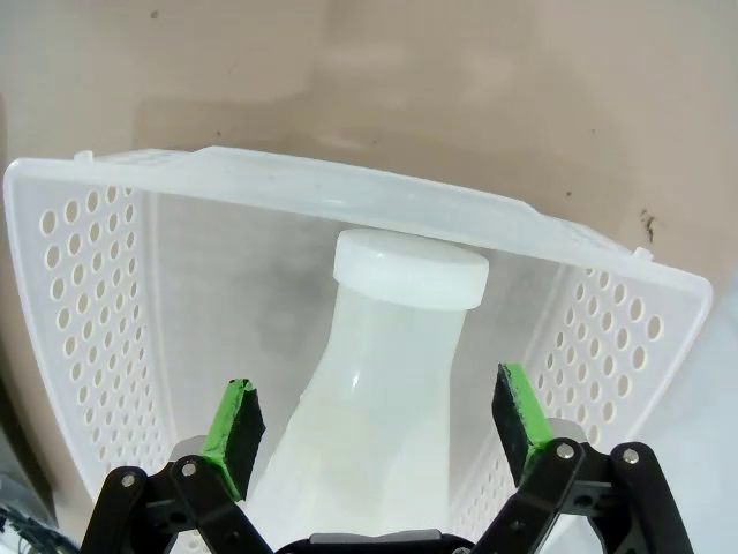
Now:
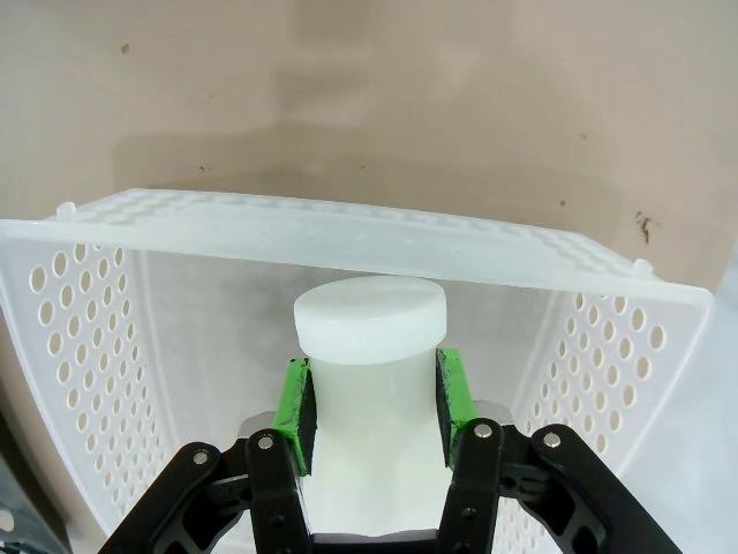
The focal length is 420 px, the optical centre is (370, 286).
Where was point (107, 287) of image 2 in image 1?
[115, 242]
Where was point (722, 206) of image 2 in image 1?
[728, 213]
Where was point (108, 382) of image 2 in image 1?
[107, 336]
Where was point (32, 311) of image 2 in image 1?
[39, 252]
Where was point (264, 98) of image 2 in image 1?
[284, 70]
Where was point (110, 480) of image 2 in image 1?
[98, 436]
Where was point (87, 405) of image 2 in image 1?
[83, 356]
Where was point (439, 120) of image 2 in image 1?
[452, 103]
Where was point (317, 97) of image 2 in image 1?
[336, 72]
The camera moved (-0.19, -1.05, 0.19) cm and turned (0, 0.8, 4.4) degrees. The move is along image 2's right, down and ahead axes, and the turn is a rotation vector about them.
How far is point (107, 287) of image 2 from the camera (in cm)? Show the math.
Match in image 1: (115, 242)
Lens distortion: too large to triangulate
Depth by eye: about 14.6 cm
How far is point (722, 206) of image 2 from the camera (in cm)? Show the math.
Match in image 1: (728, 213)
Lens distortion: too large to triangulate
Depth by eye: about 16.1 cm
